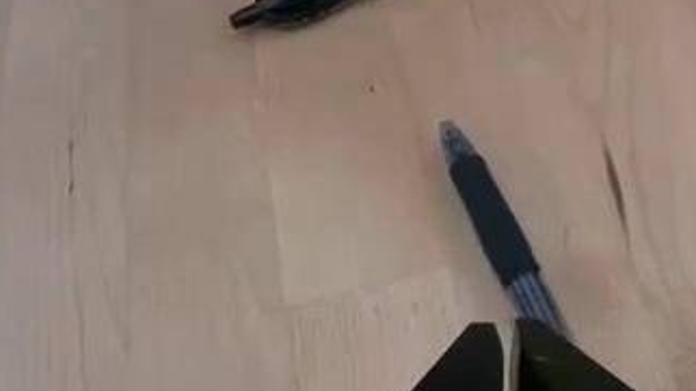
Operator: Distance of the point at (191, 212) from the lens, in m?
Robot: 0.221 m
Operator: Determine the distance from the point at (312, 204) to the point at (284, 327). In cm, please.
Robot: 3.8 cm
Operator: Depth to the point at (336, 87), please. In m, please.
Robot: 0.230 m
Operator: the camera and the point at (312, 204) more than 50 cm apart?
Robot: nope
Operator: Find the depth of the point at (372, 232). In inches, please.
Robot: 7.9 in
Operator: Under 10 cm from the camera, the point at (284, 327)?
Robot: nope
